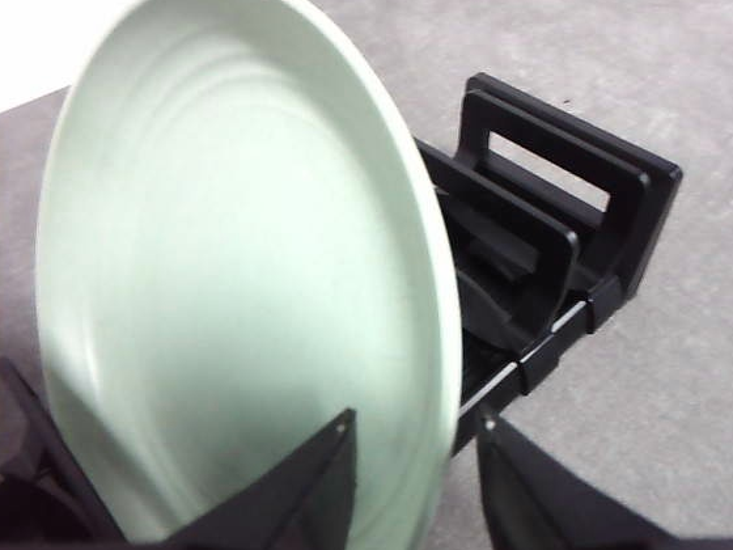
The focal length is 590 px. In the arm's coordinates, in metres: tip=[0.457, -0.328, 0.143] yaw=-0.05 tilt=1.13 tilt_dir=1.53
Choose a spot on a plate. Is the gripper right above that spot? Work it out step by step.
Plate: pixel (245, 280)
Where the gripper would land: (416, 429)
Gap right in the picture: about -0.055 m
Gap up in the picture: about 0.065 m
Picture right, in the arm's axes = (cos(yaw), sin(yaw)) = (cos(-0.05), sin(-0.05)) = (0.999, -0.050)
Picture up, in the arm's axes = (-sin(yaw), cos(yaw)) = (0.050, 0.999)
Move = gap right * picture right + gap up * picture up = -0.055 * (0.999, -0.050) + 0.065 * (0.050, 0.999) = (-0.052, 0.068) m
Target = tip + move = (0.457, -0.328) + (-0.052, 0.068) = (0.405, -0.260) m
Length of the move = sqrt((-0.052)^2 + 0.068^2) = 0.086 m
Lined up (within 0.02 m)? 0.086 >= 0.02, so no
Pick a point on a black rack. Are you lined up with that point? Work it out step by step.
Black rack: pixel (547, 263)
Where the gripper would land: (416, 429)
Gap right in the picture: about 0.054 m
Gap up in the picture: about 0.111 m
Picture right, in the arm's axes = (cos(yaw), sin(yaw)) = (cos(-0.05), sin(-0.05)) = (0.999, -0.050)
Picture up, in the arm's axes = (-sin(yaw), cos(yaw)) = (0.050, 0.999)
Move = gap right * picture right + gap up * picture up = 0.054 * (0.999, -0.050) + 0.111 * (0.050, 0.999) = (0.059, 0.108) m
Target = tip + move = (0.457, -0.328) + (0.059, 0.108) = (0.516, -0.220) m
Length of the move = sqrt(0.059^2 + 0.108^2) = 0.123 m
Lined up (within 0.02 m)? 0.123 >= 0.02, so no
